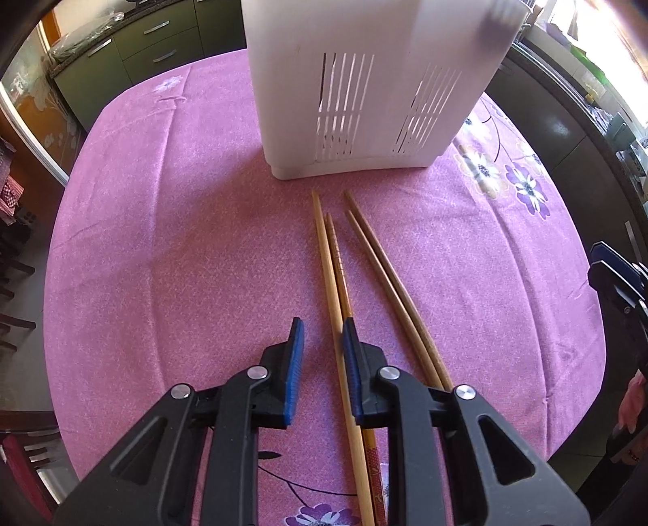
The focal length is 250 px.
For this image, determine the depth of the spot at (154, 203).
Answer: approximately 15.6 cm
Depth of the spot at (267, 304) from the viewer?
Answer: approximately 13.8 cm
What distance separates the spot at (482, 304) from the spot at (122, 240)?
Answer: approximately 26.9 cm
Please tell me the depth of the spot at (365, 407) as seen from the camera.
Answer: approximately 6.7 cm
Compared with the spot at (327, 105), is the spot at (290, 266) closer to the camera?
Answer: no
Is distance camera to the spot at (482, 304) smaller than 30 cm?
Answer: yes
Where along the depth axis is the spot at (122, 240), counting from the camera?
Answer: approximately 14.4 cm
